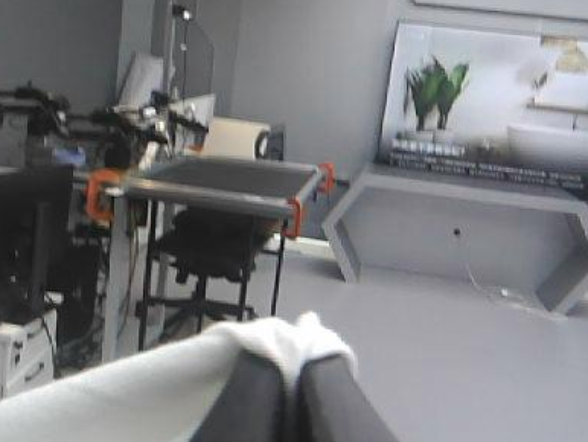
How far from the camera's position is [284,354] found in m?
0.114

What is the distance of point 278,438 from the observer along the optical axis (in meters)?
0.098

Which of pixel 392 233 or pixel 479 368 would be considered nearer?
pixel 479 368

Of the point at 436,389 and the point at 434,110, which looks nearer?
the point at 436,389

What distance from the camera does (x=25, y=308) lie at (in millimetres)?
2033

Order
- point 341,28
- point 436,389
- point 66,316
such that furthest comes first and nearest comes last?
point 341,28 → point 436,389 → point 66,316

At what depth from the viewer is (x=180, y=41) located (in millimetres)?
3743

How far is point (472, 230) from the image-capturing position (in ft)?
14.751

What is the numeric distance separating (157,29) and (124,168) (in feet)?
6.187

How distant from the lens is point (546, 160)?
14.314 ft

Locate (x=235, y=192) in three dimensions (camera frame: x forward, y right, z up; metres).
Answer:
(2.492, -0.195, 0.094)

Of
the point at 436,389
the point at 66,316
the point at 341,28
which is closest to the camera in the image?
the point at 66,316

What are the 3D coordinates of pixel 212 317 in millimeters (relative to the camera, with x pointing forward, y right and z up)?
(3010, -326, -387)

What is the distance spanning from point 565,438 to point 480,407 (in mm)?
310

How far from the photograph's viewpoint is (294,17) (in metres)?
4.307

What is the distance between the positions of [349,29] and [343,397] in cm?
435.3

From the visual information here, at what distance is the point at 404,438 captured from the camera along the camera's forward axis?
2589mm

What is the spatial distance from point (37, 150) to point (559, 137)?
295.2cm

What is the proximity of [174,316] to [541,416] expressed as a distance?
1.460 metres

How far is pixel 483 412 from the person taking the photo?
2885 millimetres

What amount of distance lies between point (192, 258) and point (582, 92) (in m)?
2.623

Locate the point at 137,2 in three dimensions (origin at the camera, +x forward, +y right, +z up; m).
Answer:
(4.204, -0.881, 1.234)

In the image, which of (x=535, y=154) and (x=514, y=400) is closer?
(x=514, y=400)
